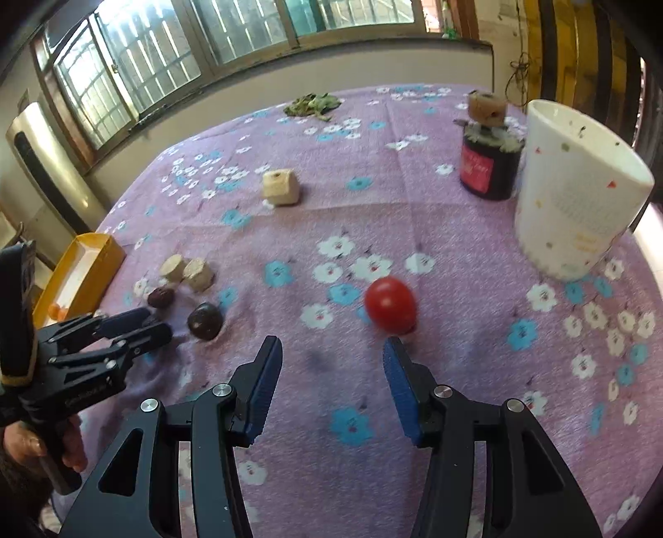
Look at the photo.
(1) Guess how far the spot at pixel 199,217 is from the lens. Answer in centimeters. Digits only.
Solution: 26.8
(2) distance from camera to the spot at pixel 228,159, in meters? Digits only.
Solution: 0.360
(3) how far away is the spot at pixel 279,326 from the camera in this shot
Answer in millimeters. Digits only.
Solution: 162
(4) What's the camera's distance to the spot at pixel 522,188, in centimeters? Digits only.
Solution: 13.0
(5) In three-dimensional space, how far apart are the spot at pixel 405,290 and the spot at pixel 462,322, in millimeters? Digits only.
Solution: 44
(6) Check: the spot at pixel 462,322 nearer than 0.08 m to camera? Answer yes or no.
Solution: no
